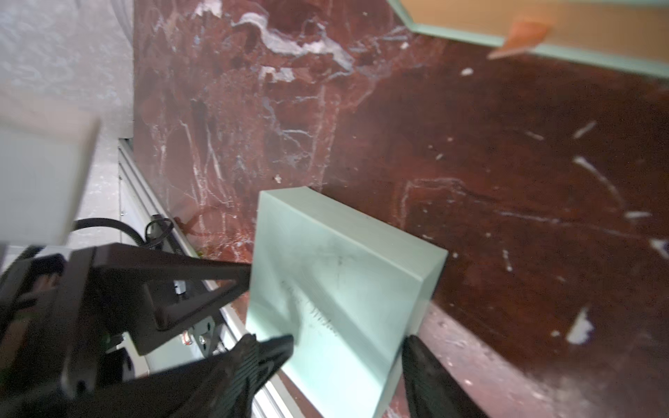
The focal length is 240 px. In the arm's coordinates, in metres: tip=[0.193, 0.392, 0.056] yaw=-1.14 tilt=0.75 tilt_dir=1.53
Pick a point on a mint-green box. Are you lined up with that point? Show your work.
Mint-green box: at (336, 260)
Spot straight below the gripper: (341, 332)
Error right in the picture ~ -0.003 m
Error up in the picture ~ 0.030 m
Picture right, in the arm's axes = (cos(yaw), sin(yaw)) = (cos(-1.14), sin(-1.14)) = (0.418, -0.909)
Picture up, in the arm's axes = (-sin(yaw), cos(yaw)) = (0.909, 0.418)
Move = error right * picture right + error up * picture up = -0.003 * (0.418, -0.909) + 0.030 * (0.909, 0.418) = (0.026, 0.015) m
Goal = tip + move = (0.193, 0.392) + (0.026, 0.015) = (0.219, 0.407) m
Distance to move = sqrt(0.026**2 + 0.015**2) = 0.030 m
Lined up (within 0.02 m)? 0.030 >= 0.02, so no
